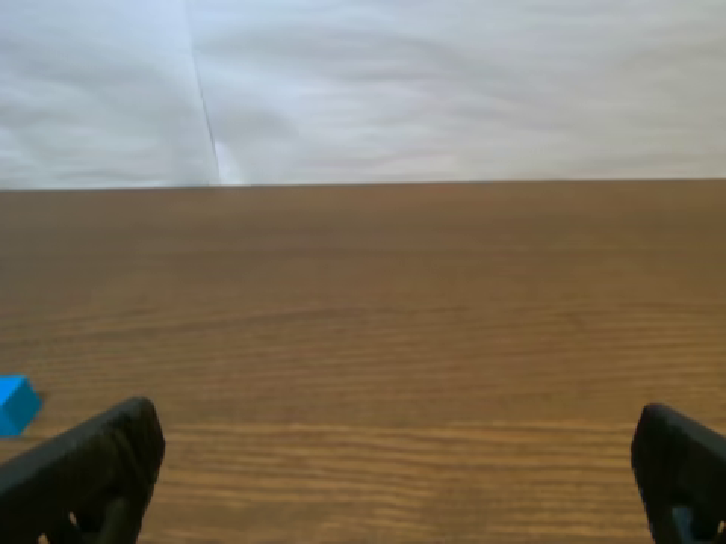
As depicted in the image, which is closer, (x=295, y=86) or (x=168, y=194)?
(x=295, y=86)

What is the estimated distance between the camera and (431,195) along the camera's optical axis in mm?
589

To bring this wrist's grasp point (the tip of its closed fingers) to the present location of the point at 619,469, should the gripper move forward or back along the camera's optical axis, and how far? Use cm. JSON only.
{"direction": "forward", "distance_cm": 16.7}

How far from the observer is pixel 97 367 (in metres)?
0.373

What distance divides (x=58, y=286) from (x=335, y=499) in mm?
353

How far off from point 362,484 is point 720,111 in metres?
0.581

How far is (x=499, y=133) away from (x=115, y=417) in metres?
0.568

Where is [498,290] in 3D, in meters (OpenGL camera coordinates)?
(0.117, -0.016, -0.419)

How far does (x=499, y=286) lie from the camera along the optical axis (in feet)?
1.389

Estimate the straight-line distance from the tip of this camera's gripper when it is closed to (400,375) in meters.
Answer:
0.247

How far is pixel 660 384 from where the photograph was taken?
0.316 metres

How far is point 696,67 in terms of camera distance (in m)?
0.523

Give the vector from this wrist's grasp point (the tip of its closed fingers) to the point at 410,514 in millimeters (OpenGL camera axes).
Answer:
(18, -95, -157)

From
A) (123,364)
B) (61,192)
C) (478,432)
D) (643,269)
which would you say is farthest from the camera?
(61,192)

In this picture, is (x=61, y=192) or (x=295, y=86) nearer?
(x=295, y=86)

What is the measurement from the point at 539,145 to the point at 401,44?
20.1cm

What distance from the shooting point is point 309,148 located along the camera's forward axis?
24.22 inches

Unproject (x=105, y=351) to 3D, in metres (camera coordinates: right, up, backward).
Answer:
(-0.196, -0.061, -0.390)

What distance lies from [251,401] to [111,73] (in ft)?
1.495

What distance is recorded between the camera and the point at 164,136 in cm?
62.1

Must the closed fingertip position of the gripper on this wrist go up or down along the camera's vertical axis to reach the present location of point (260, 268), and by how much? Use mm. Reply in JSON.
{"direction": "up", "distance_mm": 35}

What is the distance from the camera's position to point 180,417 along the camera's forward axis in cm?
32.5

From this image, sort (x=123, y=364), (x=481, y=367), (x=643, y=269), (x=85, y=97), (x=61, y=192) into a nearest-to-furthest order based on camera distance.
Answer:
1. (x=481, y=367)
2. (x=123, y=364)
3. (x=643, y=269)
4. (x=85, y=97)
5. (x=61, y=192)

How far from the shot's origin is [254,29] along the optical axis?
0.545m

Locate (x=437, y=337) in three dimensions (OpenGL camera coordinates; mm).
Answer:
(57, -50, -373)

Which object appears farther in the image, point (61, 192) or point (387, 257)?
point (61, 192)

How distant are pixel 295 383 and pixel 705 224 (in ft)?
1.467
